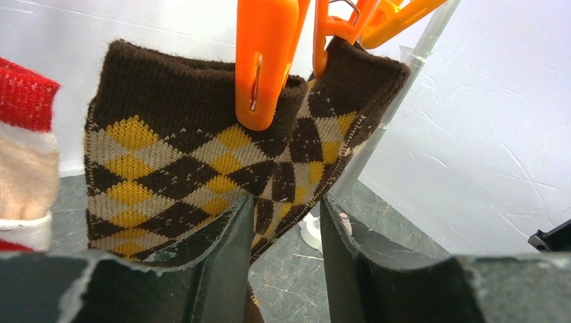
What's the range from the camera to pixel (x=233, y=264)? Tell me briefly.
It's roughly 88 mm from the lens.
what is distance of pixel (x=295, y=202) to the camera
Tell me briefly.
142 mm from the camera.
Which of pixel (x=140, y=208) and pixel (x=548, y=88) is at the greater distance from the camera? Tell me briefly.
The more distant is pixel (x=548, y=88).
